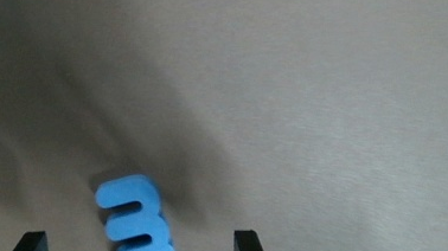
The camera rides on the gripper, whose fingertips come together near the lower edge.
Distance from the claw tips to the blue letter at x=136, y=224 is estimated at 19 mm.
